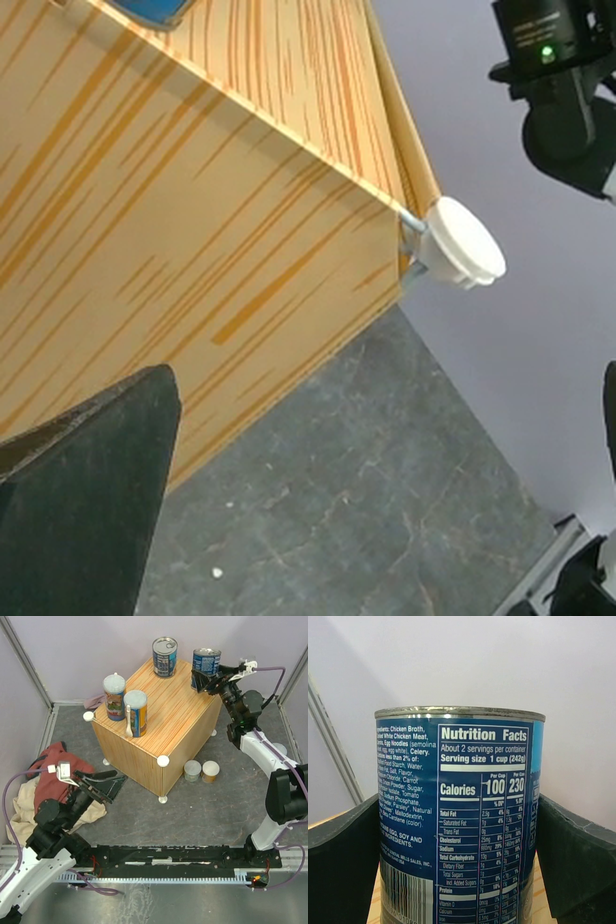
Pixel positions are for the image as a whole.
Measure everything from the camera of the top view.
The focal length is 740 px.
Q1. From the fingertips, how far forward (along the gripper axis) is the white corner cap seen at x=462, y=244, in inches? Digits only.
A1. 3.5

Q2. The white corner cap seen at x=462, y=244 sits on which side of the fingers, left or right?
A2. right

